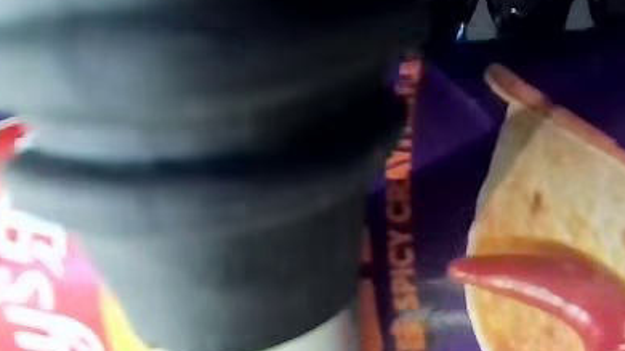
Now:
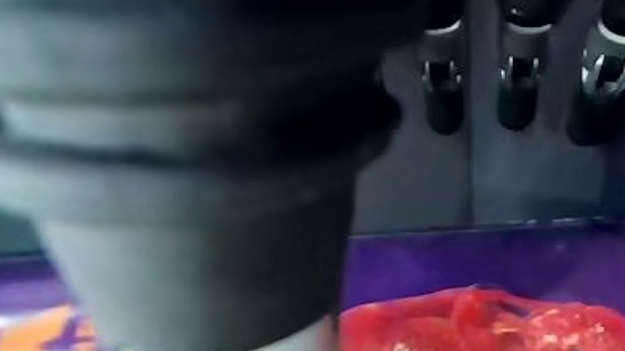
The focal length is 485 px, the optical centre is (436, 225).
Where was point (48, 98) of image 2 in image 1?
on the gripper
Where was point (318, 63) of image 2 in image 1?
on the gripper
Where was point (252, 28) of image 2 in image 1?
on the gripper
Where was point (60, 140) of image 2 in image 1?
on the gripper
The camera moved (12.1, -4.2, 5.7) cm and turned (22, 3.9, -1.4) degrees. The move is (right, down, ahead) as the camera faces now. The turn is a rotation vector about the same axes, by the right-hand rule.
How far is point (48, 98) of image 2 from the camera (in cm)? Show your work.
Match in image 1: it moves with the camera, so can't triangulate
Depth by eye ≈ 4.3 cm
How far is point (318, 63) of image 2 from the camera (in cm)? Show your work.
Match in image 1: it moves with the camera, so can't triangulate
Depth by eye ≈ 4.6 cm
